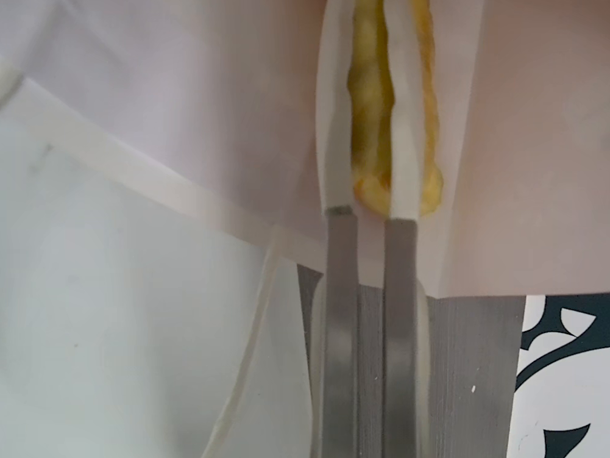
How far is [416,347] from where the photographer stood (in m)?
0.074

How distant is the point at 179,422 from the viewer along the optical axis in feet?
0.606

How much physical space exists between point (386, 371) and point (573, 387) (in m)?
0.492

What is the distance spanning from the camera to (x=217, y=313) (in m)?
0.189

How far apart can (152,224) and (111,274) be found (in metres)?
0.022

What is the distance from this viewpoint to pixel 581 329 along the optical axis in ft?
1.355

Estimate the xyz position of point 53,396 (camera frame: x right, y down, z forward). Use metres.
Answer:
(-0.087, 0.056, 0.154)

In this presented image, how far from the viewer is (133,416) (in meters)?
0.172

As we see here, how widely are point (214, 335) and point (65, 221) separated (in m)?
0.071

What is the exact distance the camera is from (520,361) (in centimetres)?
47.6

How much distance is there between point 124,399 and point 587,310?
452 mm

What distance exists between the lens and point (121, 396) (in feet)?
0.551

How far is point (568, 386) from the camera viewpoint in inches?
17.01

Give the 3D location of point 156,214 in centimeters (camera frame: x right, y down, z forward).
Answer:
(-5.4, -0.3, 16.7)

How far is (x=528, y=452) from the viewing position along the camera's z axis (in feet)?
1.587

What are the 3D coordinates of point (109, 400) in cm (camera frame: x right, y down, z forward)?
(-7.4, 6.3, 16.5)
